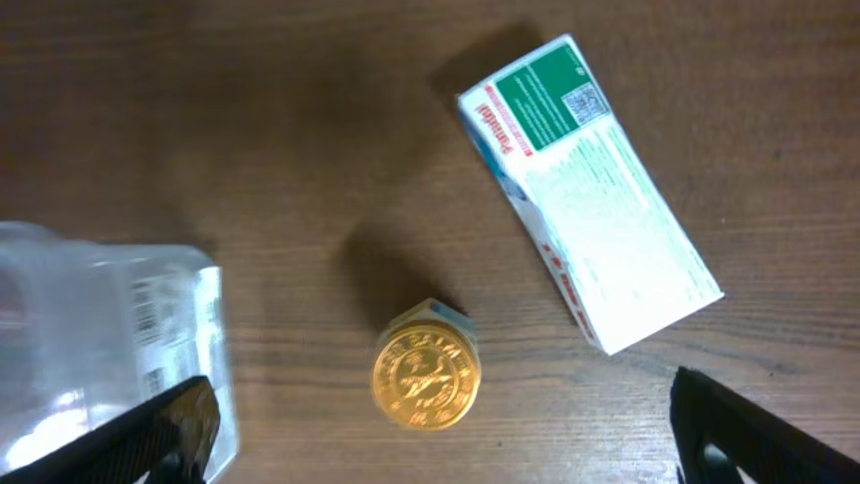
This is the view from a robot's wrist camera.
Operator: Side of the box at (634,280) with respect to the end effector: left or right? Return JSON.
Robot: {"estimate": "right"}
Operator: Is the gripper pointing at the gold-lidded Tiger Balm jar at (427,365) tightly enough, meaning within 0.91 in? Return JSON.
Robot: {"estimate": false}
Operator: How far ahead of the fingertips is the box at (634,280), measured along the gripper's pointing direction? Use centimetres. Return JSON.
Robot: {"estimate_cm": 7.6}
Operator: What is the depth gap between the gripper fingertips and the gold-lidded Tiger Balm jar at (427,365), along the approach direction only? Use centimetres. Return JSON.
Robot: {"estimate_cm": 5.2}
